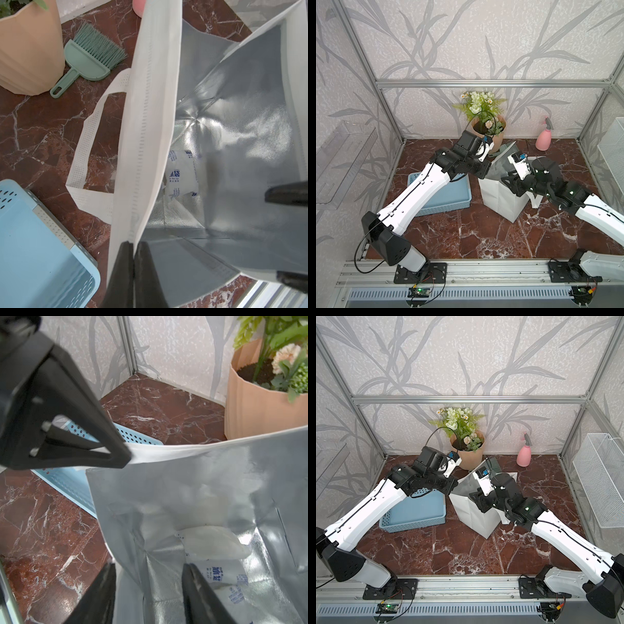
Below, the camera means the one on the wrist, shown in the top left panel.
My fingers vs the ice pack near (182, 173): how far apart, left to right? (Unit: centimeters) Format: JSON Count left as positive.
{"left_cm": -10}

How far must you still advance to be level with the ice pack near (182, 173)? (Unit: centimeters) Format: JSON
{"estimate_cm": 24}

